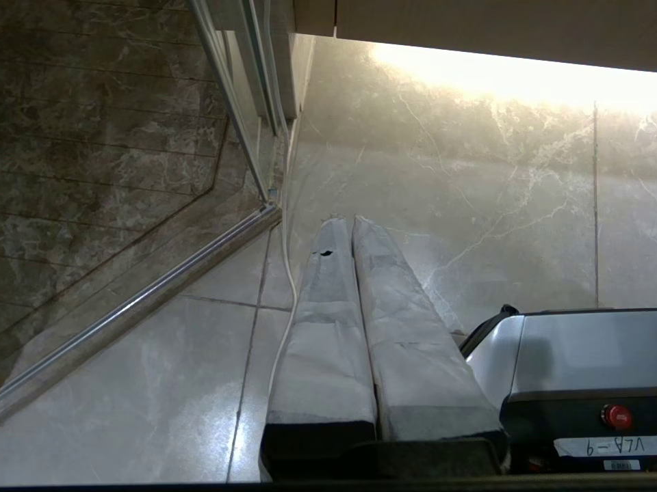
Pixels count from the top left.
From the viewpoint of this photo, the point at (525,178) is 87.3 centimeters away.
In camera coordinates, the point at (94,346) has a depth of 75.5 centimeters.
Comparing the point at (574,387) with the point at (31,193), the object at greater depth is the point at (31,193).
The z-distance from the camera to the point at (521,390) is 52.4 centimeters.
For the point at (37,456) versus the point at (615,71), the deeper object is the point at (615,71).
